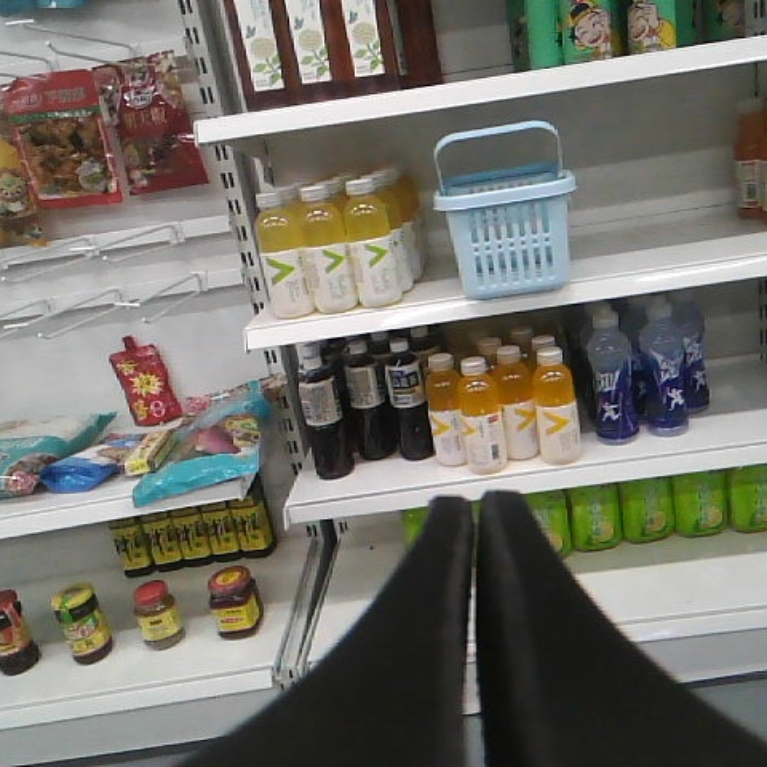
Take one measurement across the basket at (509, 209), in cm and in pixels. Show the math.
True span ≈ 16.0 cm
Edges: (448, 218), (565, 201)
Span in the image = √((565 − 448)² + (218 − 201)²) = 118 px
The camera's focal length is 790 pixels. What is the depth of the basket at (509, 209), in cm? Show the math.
Distance = focal length × true span ÷ span in the image = 790 × 16.0 ÷ 118 = 107.1 cm
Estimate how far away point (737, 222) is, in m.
1.354
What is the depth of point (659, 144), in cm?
142.5
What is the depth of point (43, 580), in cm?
163.3
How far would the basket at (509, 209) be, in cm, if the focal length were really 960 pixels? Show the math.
Distance = focal length × true span ÷ span in the image = 960 × 16.0 ÷ 118 = 130.2 cm
